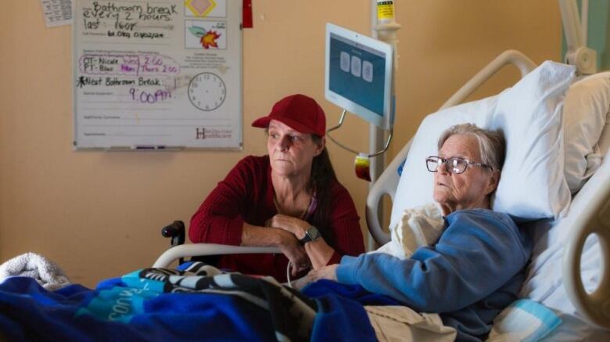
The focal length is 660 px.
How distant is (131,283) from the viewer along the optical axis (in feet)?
4.03

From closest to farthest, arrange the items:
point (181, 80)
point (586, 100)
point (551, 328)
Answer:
point (551, 328) < point (586, 100) < point (181, 80)

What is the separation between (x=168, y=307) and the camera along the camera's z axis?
1083 mm

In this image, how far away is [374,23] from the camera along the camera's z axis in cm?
249

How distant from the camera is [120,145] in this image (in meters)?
2.39

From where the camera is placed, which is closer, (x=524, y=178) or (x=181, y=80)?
(x=524, y=178)

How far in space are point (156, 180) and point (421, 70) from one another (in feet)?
3.63

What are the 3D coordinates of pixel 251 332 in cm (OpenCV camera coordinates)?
(-8, 25, 101)

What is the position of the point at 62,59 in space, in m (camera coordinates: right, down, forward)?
(-0.86, -0.40, 2.35)

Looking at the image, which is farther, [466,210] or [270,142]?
[270,142]

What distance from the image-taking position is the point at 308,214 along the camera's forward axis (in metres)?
2.08

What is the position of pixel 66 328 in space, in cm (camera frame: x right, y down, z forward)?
(-35, 23, 96)

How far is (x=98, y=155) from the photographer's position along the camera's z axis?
7.84 ft

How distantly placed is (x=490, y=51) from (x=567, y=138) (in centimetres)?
121

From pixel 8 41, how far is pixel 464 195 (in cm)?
169

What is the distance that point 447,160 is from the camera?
1.56 metres

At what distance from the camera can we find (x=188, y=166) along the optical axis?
8.04 ft

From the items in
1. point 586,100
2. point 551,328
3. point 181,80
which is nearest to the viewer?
point 551,328

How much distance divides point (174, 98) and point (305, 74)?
50 cm

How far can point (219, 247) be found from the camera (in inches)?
76.3

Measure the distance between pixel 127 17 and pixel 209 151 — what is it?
0.56 m

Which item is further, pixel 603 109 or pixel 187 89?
pixel 187 89

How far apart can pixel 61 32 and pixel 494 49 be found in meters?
1.64
